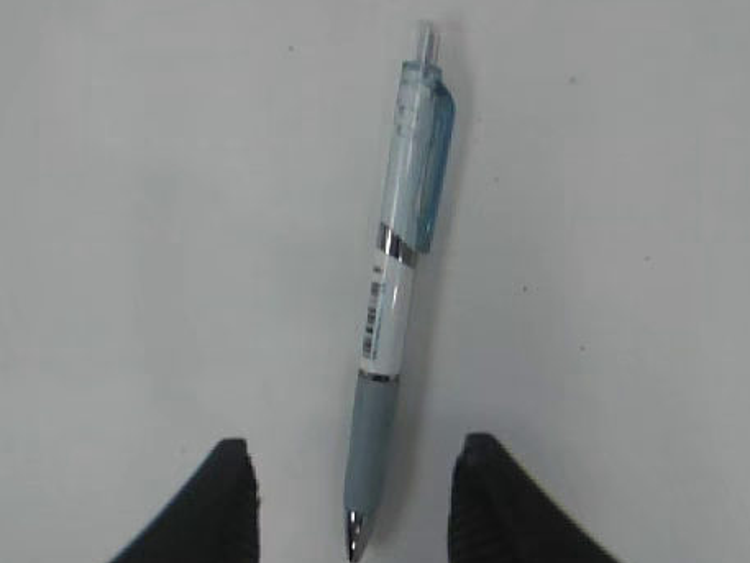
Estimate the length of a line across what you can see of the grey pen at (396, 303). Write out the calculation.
True size ~ 14.8 cm
Endpoints: (360, 556), (436, 32)
Apparent size = sqrt((436 - 360)**2 + (556 - 32)**2) = 529 px
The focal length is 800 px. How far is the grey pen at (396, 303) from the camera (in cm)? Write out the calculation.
Depth = focal length * true size / apparent size = 800 * 14.8 / 529 = 22.4 cm
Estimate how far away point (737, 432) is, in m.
0.22
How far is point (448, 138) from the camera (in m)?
0.22
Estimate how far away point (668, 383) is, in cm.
22.2
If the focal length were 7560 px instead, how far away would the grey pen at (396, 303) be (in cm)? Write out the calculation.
Depth = focal length * true size / apparent size = 7560 * 14.8 / 529 = 211.5 cm
